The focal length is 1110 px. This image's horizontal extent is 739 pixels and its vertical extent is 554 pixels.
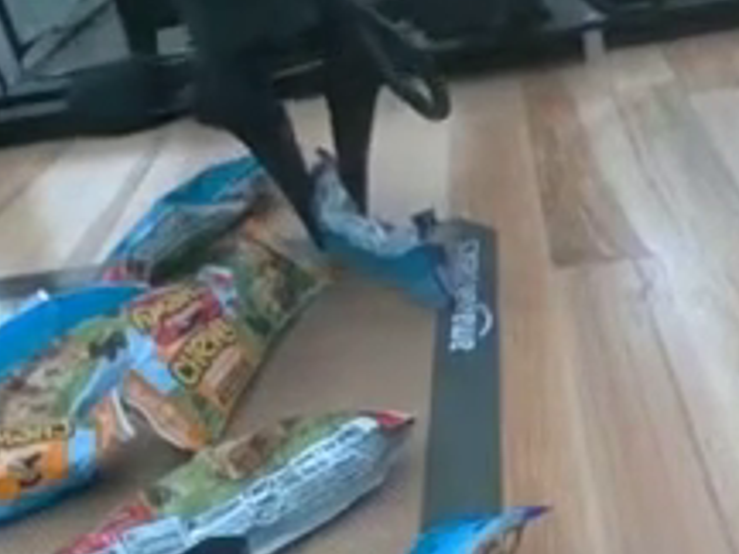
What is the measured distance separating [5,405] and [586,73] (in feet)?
1.38

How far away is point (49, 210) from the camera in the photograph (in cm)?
64.0

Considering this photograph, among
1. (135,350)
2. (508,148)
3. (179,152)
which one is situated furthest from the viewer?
(179,152)

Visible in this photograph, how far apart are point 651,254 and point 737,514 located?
17.0cm

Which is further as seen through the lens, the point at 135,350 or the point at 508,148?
the point at 508,148

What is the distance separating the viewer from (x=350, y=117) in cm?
48.3

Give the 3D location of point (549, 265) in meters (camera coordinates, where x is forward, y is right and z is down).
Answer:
(0.466, 0.075, -0.004)

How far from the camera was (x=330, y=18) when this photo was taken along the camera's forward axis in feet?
1.48

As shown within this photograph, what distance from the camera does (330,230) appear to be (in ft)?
1.59

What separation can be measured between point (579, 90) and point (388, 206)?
168mm

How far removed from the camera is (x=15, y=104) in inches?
30.88

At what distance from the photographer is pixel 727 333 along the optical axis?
15.51 inches

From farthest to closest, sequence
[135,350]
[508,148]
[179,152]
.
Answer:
[179,152] > [508,148] > [135,350]

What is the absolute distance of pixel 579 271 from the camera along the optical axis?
0.46 meters

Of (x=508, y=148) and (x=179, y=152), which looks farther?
(x=179, y=152)

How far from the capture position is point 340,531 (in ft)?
1.09

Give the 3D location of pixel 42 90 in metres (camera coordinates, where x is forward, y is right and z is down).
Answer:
(0.803, -0.228, -0.128)

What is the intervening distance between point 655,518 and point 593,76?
0.41 m

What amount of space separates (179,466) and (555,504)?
118mm

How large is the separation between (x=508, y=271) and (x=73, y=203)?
28.8cm

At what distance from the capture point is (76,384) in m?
0.40

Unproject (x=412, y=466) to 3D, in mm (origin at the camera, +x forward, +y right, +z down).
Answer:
(356, 14, 62)

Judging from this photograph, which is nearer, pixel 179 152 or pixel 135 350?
pixel 135 350
